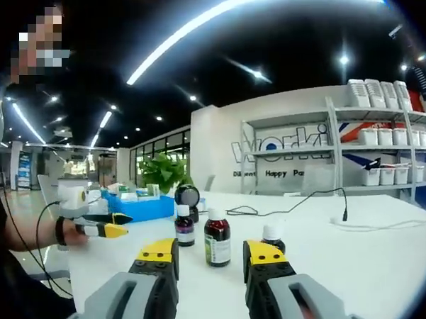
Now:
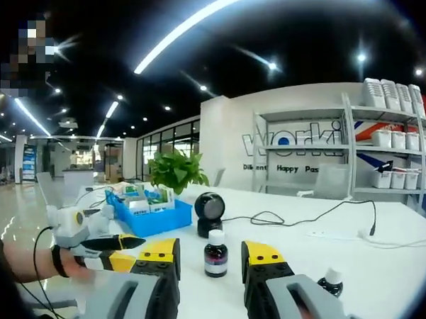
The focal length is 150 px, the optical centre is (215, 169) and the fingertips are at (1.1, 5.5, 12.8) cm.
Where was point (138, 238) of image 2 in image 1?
[127, 216]
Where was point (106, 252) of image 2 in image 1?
[102, 222]
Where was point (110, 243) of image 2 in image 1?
[105, 218]
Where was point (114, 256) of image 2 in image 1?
[108, 225]
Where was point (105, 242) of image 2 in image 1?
[101, 217]
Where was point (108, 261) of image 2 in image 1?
[102, 230]
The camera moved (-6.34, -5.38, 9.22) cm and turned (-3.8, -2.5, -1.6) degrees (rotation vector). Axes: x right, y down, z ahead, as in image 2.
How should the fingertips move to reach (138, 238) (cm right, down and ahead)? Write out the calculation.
Match in image 1: (127, 216)
Lens distortion: too large to triangulate
Depth by eye ≈ 24.3 cm
Right of the camera ≈ -15.1 cm
Down from the camera ≈ 13.6 cm
From the fingertips = (right, down, depth) − fingertips = (-15.1, 13.6, 24.3) − (1.1, 5.5, 12.8) = (-16.2, 8.1, 11.5) cm
If I closed now, would that point be between the fingertips? no
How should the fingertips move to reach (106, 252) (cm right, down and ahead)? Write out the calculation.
Match in image 1: (102, 222)
Lens distortion: too large to triangulate
Depth by eye ≈ 16.9 cm
Right of the camera ≈ -18.0 cm
Down from the camera ≈ 13.7 cm
From the fingertips = (right, down, depth) − fingertips = (-18.0, 13.7, 16.9) − (1.1, 5.5, 12.8) = (-19.1, 8.2, 4.1) cm
If I closed now, would that point be between the fingertips? no
